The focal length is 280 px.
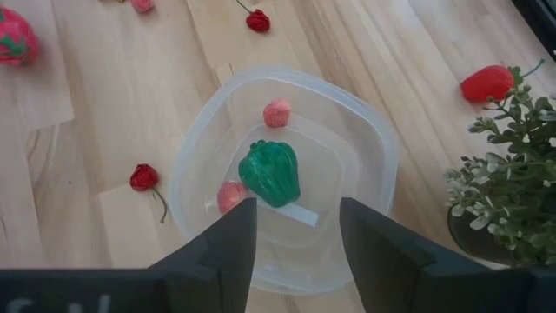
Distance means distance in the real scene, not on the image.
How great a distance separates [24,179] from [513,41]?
0.546 m

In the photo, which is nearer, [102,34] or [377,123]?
[377,123]

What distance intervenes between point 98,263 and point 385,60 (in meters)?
0.347

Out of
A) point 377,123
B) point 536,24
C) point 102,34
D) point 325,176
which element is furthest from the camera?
point 536,24

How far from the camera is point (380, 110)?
0.983 feet

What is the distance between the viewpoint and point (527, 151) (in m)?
0.159

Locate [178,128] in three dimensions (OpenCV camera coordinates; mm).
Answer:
(-96, -30, 277)

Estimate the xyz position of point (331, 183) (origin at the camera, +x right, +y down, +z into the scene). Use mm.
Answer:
(52, 24, 271)

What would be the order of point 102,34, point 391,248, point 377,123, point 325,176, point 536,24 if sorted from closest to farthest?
point 391,248
point 377,123
point 325,176
point 102,34
point 536,24

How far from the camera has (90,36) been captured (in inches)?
11.70

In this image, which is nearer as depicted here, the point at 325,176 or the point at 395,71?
the point at 325,176

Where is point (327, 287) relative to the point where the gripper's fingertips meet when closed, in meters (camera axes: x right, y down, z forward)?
(0.033, 0.092, 0.132)

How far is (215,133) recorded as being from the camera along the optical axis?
10.95 inches

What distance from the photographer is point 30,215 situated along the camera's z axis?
0.245 meters

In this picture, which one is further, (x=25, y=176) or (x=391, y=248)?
(x=25, y=176)

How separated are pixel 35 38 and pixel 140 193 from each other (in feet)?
0.604

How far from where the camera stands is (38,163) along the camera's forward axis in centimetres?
25.7

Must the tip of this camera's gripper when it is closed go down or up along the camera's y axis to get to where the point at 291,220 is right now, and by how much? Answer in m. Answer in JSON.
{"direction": "down", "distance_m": 0.038}

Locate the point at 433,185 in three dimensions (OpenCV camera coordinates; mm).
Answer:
(157, 27, 281)

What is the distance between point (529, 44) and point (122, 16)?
1.560 ft

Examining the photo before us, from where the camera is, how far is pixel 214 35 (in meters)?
0.309

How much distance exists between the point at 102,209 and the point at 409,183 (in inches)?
11.39

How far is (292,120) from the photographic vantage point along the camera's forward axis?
28.7 centimetres

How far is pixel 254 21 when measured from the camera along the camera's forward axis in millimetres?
308

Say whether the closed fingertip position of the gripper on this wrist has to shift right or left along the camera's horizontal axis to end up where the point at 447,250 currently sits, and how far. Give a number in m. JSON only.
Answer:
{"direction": "right", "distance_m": 0.030}

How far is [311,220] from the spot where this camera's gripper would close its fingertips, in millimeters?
156

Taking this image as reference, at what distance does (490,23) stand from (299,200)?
0.327 m
